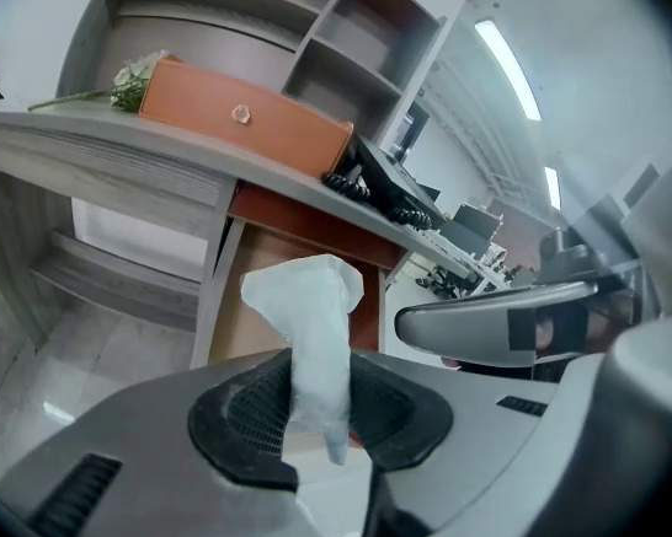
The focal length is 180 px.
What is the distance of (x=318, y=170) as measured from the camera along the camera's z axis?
0.199 metres

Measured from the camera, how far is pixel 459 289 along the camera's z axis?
8.987 feet

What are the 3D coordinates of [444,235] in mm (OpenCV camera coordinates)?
(1445, -420, 2262)

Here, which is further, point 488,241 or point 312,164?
point 488,241

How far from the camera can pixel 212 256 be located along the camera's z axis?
6.12 inches

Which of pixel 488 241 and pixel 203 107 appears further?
pixel 488 241

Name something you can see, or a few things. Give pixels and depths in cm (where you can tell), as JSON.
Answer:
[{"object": "grey wood-grain desk", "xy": [108, 138]}, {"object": "orange rectangular box", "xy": [243, 119], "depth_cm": 13.9}]

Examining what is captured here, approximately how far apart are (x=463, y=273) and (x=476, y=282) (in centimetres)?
292.9

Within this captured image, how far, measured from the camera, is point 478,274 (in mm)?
2379

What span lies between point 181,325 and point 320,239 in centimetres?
44.4

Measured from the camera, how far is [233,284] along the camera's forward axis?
18.6 cm

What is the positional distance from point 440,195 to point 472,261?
8.010 ft

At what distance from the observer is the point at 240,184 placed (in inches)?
5.39

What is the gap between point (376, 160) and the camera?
21.3 cm

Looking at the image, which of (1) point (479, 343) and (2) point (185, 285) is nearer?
(1) point (479, 343)

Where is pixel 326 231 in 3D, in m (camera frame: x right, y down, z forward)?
(-0.009, -0.038, 0.186)

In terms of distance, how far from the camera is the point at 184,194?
0.379 feet

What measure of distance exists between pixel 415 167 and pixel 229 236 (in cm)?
391.9
